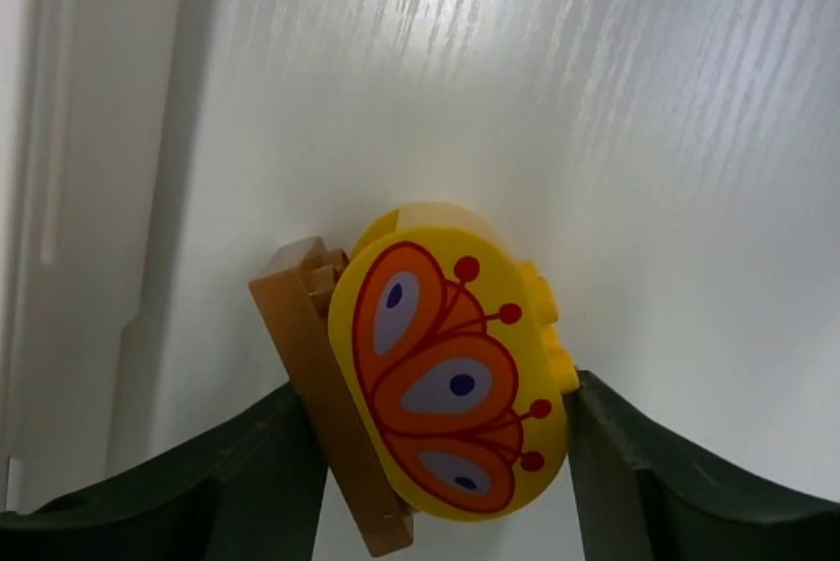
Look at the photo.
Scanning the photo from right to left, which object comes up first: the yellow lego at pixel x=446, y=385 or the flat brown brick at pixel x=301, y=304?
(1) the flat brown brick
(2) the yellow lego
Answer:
(2)
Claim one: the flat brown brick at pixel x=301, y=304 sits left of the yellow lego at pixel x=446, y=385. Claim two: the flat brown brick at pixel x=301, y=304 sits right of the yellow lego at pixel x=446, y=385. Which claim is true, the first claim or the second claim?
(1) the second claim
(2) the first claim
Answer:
(2)
